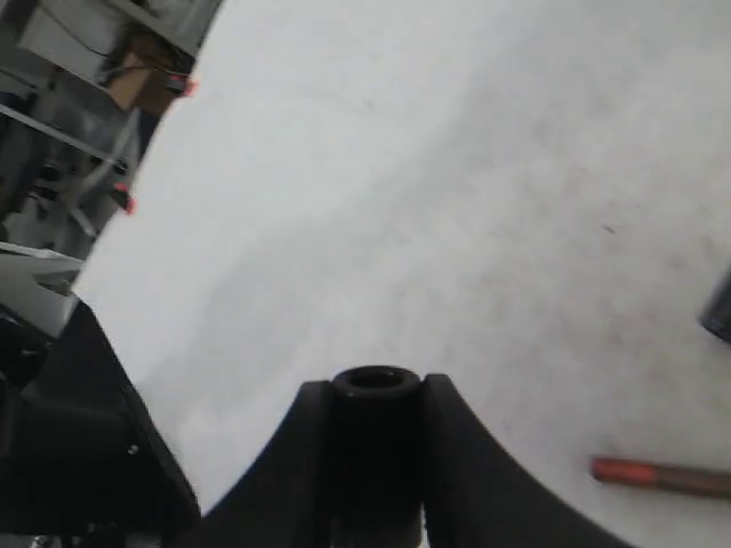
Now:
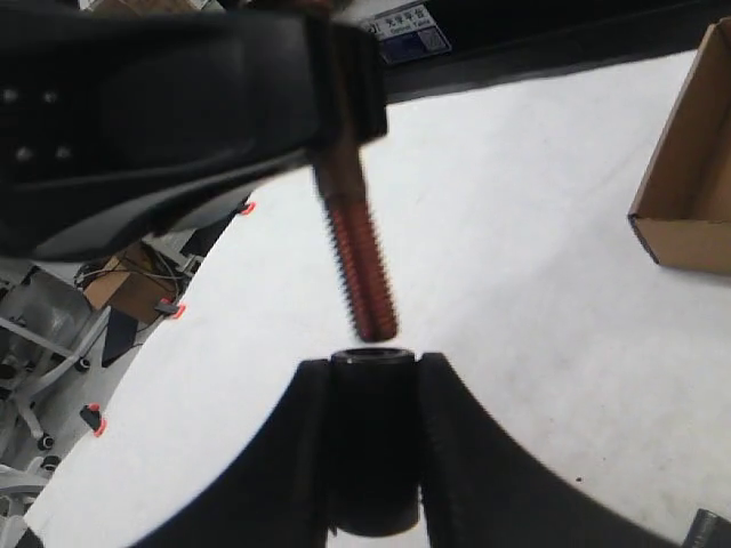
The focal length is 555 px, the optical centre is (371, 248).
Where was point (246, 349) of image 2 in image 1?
[261, 122]
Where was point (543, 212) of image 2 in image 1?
out of view
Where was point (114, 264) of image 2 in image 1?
[133, 61]
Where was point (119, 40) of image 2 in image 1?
moved
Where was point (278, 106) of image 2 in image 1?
moved
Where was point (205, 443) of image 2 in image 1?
[228, 214]
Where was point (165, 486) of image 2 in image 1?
[194, 255]
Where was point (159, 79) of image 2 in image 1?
moved
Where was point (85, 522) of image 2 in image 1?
[125, 289]
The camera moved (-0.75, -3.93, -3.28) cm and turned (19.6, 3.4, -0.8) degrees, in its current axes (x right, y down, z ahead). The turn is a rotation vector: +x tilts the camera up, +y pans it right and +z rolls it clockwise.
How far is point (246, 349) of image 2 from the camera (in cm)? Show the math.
In image 1: (261, 122)
Lens distortion: small
Corrected for the turn = (261, 122) rotated by (-19.6, -3.4, 0.8) degrees = (229, 312)
Parallax in y = 312 - 349 = -37 px
Pixels from centre = 312 - 248 = 64 px
Depth = (focal length * move down - pixels from centre * move ahead) / parallax = (555 * (-3.93) - 64 * (-3.28)) / (-37) = (-2181.15 - (-209.92)) / (-37) = -1971.23 / (-37) = 53.3 cm
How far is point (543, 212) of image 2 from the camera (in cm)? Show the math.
In image 1: out of view, so can't triangulate
Depth ~ 40.7 cm
